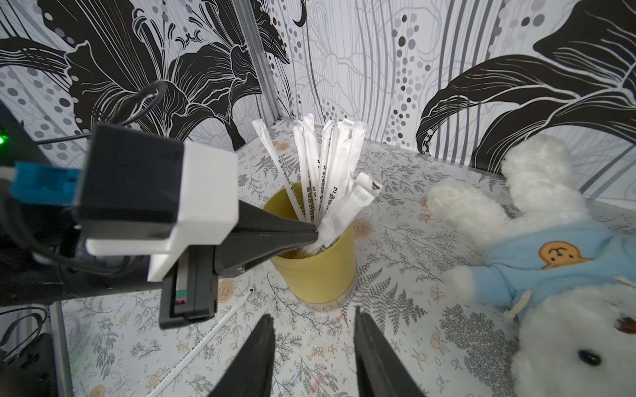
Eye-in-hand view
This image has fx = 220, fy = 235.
Query: Now find how far the spot at [371, 311] is from the spot at [135, 366].
a. 31 inches b. 7 inches c. 69 inches d. 14 inches
Result: d
Query: Length of the straight line joining the spot at [308, 364] and the spot at [336, 148]?
a. 39 inches b. 10 inches c. 16 inches d. 25 inches
Result: b
Query: the depth at the spot at [371, 311]?
a. 4 inches b. 13 inches c. 22 inches d. 7 inches
Result: b
Query: Estimate depth: the spot at [196, 360].
a. 13 inches b. 26 inches
Result: a
Query: What is the distance between the camera and the spot at [135, 366]?
a. 6 inches b. 13 inches c. 9 inches d. 4 inches
Result: b
Query: Distance of the spot at [308, 364] from camera < 20 inches?
a. Yes b. No
Result: a
